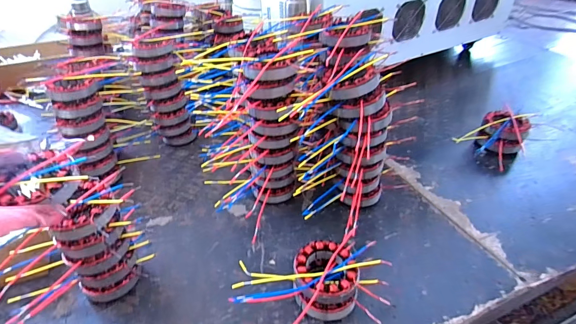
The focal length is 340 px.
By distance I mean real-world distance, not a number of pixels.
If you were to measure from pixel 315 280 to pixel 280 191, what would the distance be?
0.706 feet

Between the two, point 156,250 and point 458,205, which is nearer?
point 156,250

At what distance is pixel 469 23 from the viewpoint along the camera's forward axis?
1.10 m

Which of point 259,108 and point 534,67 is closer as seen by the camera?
point 259,108

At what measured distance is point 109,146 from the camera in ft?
2.15

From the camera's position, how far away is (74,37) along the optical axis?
0.80 meters

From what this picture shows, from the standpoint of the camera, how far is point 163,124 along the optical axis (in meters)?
0.76

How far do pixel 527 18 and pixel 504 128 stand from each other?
102.4 cm

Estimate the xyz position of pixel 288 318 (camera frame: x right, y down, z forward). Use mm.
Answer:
(-2, 216, 482)

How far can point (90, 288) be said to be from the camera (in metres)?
0.47

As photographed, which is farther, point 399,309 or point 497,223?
point 497,223

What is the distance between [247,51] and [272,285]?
14.57 inches

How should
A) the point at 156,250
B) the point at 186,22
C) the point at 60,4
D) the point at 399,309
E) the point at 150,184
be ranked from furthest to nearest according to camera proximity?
the point at 60,4
the point at 186,22
the point at 150,184
the point at 156,250
the point at 399,309

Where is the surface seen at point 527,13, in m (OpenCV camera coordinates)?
(0.978, -0.617, 1.471)

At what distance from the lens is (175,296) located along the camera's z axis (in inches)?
19.62

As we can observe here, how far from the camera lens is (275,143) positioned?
1.869 ft

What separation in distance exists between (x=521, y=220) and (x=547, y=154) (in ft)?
0.74

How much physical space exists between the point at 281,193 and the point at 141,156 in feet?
1.22

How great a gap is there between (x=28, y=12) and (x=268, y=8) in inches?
52.32

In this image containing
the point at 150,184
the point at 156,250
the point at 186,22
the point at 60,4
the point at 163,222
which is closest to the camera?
the point at 156,250

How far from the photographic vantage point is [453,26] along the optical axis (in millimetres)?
1077

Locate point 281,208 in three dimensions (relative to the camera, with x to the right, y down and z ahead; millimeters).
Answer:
(-17, 88, 651)

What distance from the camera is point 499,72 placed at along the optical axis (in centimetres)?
111.0
